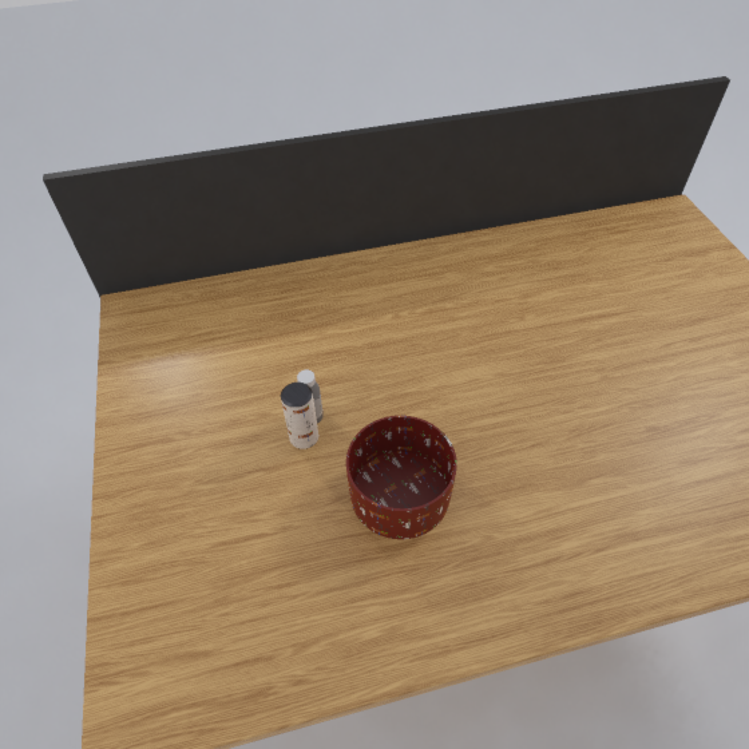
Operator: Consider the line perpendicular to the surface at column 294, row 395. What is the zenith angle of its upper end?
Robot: 0°
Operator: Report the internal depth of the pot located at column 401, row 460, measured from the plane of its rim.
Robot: 4 in
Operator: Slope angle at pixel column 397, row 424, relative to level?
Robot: 88°
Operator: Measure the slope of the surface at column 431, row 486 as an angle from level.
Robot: 0°
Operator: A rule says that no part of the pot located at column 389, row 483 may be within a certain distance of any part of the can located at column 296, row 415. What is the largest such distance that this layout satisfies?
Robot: 4 in
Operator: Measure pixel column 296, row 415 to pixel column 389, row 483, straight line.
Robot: 8 in
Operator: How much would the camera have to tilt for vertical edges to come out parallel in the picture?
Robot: 51°
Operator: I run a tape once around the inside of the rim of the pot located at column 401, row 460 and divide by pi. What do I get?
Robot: 7 in
